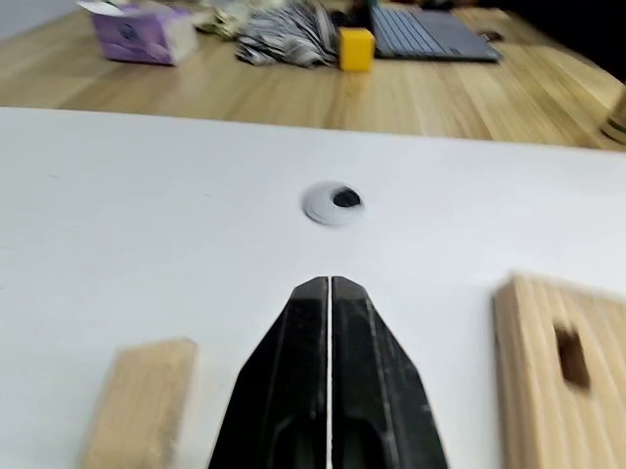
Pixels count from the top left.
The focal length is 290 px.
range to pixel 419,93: 458 mm
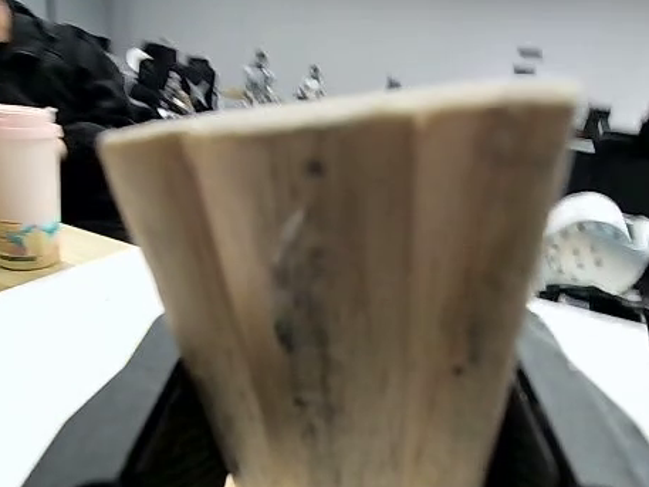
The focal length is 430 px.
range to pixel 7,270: 487 mm
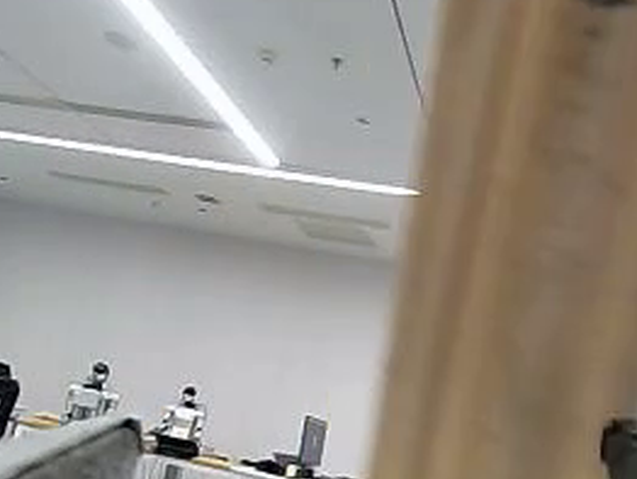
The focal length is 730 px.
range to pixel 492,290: 101 mm
